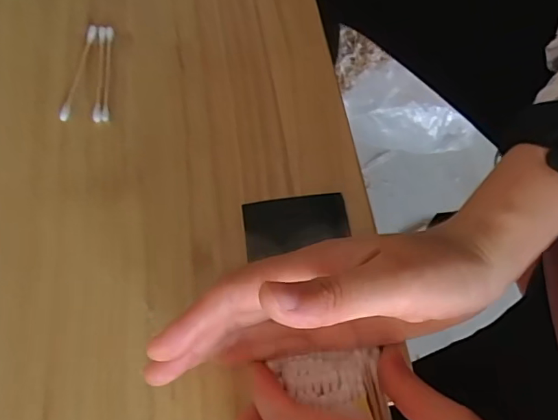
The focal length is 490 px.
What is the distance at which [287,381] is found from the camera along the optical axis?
0.801 ft

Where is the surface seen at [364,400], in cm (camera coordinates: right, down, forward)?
(4.1, 9.2, 23.8)

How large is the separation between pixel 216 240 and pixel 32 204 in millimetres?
108

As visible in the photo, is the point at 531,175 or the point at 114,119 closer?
the point at 531,175

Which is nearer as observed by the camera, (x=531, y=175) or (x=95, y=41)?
(x=531, y=175)

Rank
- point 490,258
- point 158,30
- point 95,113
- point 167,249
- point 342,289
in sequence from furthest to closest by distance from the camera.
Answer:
point 158,30 > point 95,113 > point 167,249 > point 490,258 > point 342,289

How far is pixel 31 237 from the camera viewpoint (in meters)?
0.28

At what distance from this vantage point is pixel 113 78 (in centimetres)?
31.6

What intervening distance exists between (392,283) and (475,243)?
5.0 cm

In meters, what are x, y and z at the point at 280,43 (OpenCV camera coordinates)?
(0.001, -0.112, 0.333)

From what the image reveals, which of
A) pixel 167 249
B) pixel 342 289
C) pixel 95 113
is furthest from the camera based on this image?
pixel 95 113

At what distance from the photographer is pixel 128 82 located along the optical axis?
12.43 inches

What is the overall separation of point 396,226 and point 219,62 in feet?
1.88

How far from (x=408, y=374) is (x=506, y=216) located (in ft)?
0.29

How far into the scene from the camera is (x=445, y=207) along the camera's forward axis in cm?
84.0

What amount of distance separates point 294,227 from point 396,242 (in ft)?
0.29

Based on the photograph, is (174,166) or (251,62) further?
(251,62)

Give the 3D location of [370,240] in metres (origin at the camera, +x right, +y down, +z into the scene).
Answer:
(0.039, 0.013, 0.211)

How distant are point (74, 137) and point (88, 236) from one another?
0.07 m

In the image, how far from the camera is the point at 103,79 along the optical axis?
0.32 m

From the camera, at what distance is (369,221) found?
287 millimetres

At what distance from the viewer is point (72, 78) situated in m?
0.32

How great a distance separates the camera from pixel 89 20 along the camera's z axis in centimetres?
33.5
